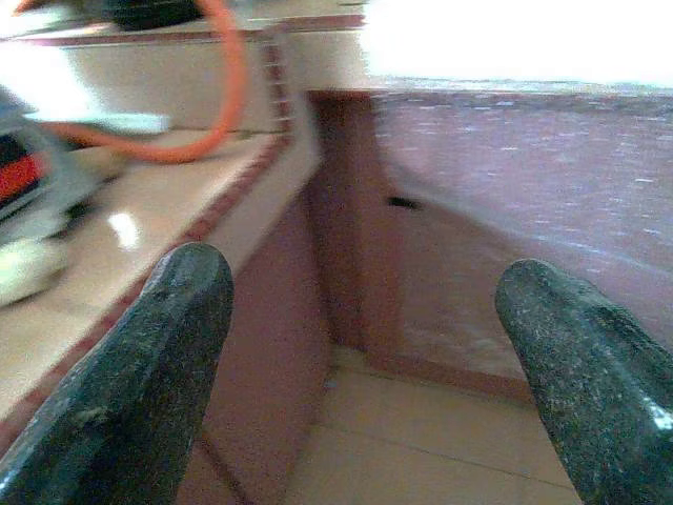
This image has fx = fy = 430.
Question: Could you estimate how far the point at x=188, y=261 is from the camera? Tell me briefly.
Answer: It's 0.089 metres away.

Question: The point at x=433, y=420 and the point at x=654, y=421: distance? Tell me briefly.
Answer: roughly 0.876 metres

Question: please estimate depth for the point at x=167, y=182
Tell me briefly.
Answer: Around 0.426 metres.

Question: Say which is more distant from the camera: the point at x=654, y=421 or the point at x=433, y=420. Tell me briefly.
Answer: The point at x=433, y=420 is further away.

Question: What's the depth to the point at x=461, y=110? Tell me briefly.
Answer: It's about 0.440 metres away.

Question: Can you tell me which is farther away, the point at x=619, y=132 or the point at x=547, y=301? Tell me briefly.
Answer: I think the point at x=619, y=132.

